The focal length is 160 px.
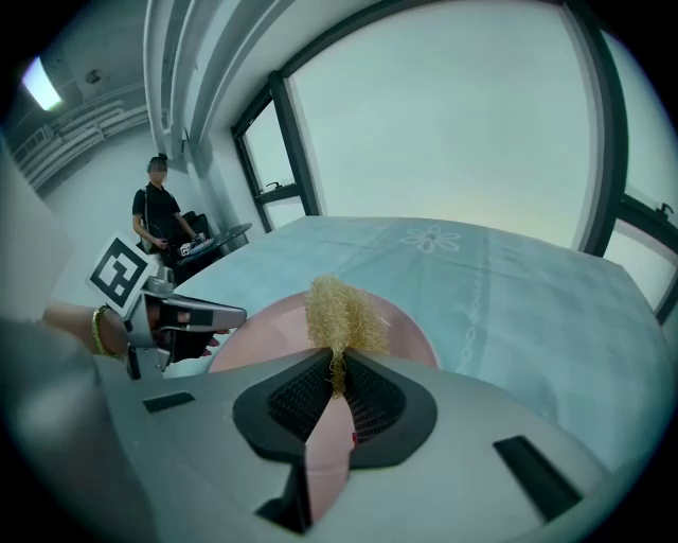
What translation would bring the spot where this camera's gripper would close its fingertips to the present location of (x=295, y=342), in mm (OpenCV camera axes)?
(-52, 44, 98)

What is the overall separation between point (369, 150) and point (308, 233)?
0.580m

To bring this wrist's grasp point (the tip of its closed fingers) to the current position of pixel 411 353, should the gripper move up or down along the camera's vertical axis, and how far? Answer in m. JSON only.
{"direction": "down", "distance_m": 0.030}

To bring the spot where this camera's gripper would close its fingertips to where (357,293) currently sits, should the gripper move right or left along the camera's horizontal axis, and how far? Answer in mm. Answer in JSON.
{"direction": "right", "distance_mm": 22}

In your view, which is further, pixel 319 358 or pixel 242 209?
pixel 242 209

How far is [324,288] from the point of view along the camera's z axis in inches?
4.82

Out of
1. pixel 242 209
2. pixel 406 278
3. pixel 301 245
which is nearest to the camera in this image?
pixel 406 278

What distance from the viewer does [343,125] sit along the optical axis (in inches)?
27.77

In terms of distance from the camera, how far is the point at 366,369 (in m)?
0.075

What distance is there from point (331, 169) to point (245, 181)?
1154 millimetres

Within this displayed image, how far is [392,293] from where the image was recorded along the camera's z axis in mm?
246

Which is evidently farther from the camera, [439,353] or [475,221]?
[475,221]

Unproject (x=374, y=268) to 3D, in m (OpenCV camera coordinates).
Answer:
(0.072, -0.004, 0.312)

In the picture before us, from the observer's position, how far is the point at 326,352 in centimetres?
9.7

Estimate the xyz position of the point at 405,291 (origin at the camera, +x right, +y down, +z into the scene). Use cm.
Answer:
(10.7, 3.2, 24.4)

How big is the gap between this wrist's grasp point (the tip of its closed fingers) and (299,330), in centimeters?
12.6

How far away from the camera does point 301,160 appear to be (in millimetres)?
963

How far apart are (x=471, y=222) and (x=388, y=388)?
0.839 meters

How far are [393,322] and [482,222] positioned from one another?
0.749 metres

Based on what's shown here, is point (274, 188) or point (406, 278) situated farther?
point (274, 188)

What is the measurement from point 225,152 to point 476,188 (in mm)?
2081

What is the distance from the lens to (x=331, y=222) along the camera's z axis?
0.644 m

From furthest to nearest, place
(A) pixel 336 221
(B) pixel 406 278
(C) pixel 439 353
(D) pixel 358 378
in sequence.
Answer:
(A) pixel 336 221, (B) pixel 406 278, (C) pixel 439 353, (D) pixel 358 378

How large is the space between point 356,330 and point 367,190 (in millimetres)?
924

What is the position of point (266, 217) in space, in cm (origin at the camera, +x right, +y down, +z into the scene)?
(-85.0, -62.9, 175.4)

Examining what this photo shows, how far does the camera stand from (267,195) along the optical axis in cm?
146.9

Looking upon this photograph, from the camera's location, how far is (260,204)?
1657 millimetres
